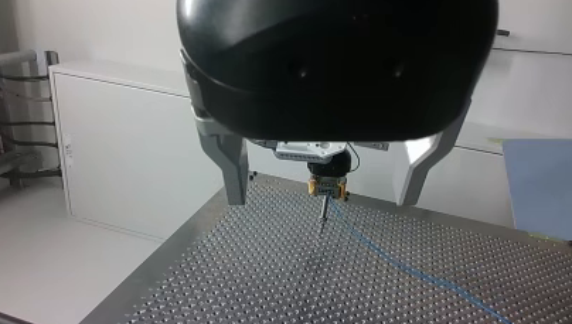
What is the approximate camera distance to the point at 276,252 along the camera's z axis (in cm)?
79.0

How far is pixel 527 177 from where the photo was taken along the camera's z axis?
1.20m

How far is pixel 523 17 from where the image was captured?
1416mm

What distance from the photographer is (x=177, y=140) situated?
1708 millimetres

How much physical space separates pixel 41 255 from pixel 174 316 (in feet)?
4.83

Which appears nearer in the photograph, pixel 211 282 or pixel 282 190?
pixel 211 282

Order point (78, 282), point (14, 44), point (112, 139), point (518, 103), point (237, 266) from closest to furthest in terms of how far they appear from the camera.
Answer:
point (237, 266) < point (518, 103) < point (78, 282) < point (112, 139) < point (14, 44)

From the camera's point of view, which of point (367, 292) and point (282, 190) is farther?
point (282, 190)

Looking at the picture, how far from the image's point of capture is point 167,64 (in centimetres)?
182.5

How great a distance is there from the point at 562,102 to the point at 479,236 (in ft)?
2.75

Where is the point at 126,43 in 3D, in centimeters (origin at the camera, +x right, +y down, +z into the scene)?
(-67.3, -50.2, 184.8)

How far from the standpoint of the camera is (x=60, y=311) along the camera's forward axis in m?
1.53

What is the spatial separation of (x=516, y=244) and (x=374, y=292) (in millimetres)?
395

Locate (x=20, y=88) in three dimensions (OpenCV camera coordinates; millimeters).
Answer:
(-1265, -350, 2077)

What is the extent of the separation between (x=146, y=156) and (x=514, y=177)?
53.04 inches

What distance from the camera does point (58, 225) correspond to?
2.01m

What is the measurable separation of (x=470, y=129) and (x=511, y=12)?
1.310 ft

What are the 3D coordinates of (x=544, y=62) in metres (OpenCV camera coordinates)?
(0.859, -0.329, 1.438)

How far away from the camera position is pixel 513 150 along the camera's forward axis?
1363 mm

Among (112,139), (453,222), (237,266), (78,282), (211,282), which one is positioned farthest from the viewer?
(112,139)

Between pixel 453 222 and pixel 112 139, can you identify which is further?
pixel 112 139

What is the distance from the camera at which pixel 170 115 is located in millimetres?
1672

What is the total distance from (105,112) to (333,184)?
1269 mm
